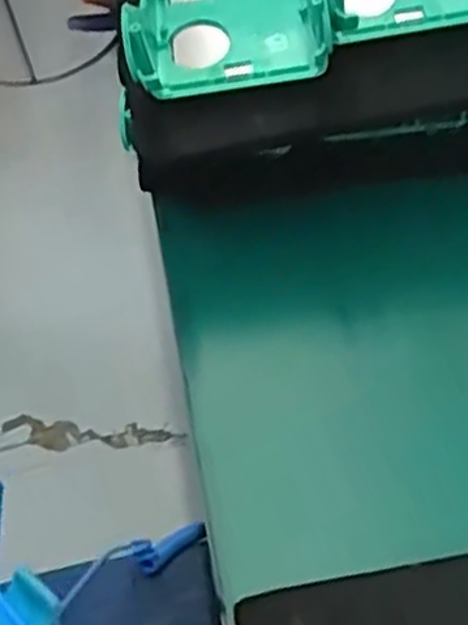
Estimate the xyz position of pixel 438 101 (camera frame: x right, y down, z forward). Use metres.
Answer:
(0.086, -0.088, 0.353)

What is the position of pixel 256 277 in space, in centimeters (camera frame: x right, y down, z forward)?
(1.1, -1.8, 42.4)

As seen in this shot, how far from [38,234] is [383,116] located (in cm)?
115.3

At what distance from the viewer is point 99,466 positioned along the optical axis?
117.3 cm

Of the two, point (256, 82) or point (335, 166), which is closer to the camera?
point (256, 82)

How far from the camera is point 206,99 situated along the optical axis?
0.361m

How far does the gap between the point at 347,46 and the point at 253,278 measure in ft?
0.404

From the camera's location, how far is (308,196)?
0.427m

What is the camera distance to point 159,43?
1.225ft

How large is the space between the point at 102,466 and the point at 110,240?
0.401m

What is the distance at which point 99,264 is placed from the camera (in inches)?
55.29

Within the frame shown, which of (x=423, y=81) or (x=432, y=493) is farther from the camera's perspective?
(x=432, y=493)

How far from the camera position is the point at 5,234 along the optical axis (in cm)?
143.9

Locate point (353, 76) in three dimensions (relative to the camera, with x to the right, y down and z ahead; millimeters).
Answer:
(51, -100, 356)

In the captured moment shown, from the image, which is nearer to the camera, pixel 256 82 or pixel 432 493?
pixel 256 82

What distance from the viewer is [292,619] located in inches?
12.94

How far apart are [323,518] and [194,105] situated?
0.198 m

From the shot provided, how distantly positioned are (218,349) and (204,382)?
1.8 cm

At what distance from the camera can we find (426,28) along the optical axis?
360 mm

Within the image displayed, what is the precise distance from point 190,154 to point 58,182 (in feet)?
3.847

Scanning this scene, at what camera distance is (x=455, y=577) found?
33.2 cm
